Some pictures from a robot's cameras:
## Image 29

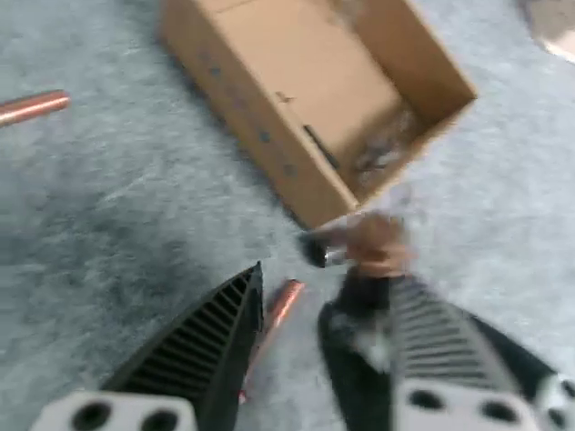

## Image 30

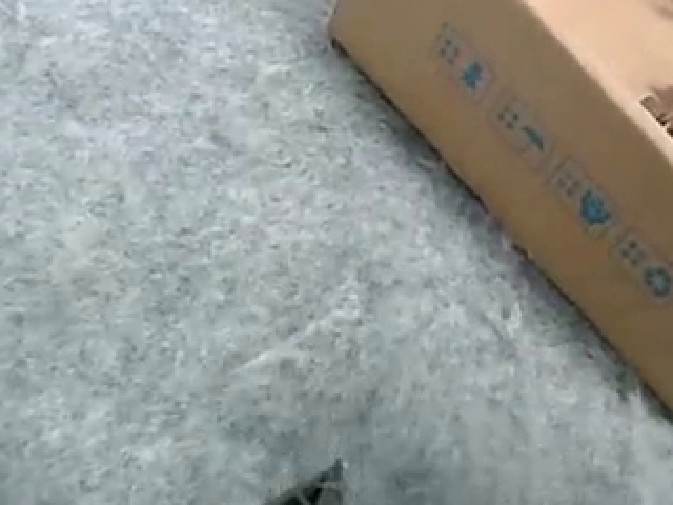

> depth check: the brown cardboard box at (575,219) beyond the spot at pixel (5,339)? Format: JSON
{"value": true}
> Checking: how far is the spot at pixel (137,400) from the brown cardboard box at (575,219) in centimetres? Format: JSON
{"value_cm": 11.2}
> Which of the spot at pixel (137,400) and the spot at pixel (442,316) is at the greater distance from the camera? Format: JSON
{"value": "spot at pixel (442,316)"}
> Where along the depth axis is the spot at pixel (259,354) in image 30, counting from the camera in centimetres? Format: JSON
{"value_cm": 20.3}
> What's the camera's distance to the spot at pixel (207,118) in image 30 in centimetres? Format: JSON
{"value_cm": 24.0}
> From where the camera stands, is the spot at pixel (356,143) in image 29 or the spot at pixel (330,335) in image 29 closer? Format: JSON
{"value": "spot at pixel (330,335) in image 29"}
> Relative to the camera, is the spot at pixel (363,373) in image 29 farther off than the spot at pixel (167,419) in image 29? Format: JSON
{"value": true}
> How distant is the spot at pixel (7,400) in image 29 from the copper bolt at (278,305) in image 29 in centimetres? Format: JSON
{"value_cm": 12.2}
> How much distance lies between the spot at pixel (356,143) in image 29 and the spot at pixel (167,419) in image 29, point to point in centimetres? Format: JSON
{"value_cm": 21.9}
